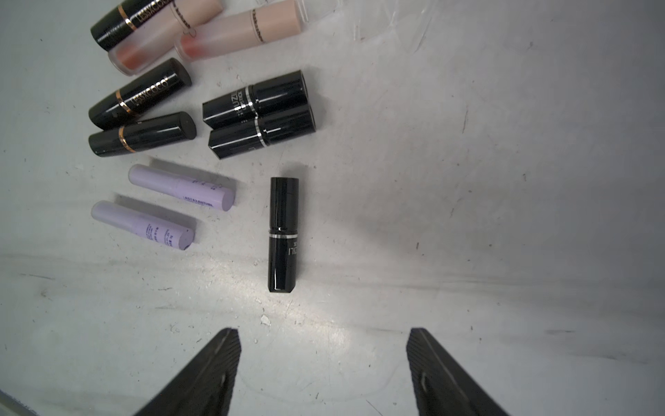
Is the black lipstick at pixel (282, 250) found on the right side of the jaws from the camera's view?
no
How far ahead, along the approach direction, is the black lipstick at pixel (282, 250) from the gripper fingers? No need to be exact.
0.07 m
